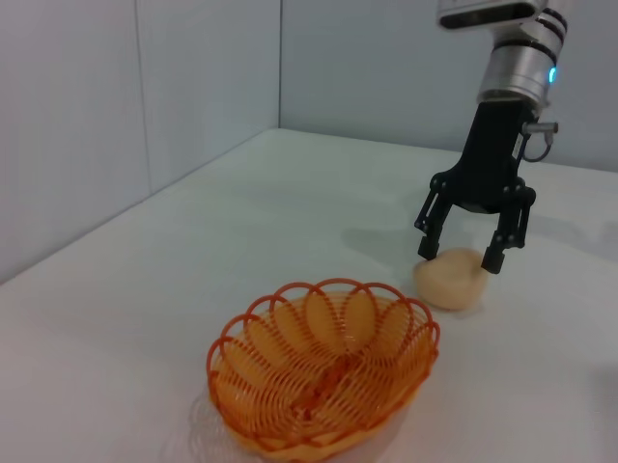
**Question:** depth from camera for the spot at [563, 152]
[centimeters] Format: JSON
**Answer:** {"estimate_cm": 89.8}

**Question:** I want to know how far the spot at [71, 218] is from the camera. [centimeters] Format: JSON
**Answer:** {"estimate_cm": 58.5}

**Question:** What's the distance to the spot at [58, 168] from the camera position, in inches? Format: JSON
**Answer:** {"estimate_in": 21.7}

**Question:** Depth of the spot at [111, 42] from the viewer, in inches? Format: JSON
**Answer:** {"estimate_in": 22.7}

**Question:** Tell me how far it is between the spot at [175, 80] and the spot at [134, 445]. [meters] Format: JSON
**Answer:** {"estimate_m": 0.456}

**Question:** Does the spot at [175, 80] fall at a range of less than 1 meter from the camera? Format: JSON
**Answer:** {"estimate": true}

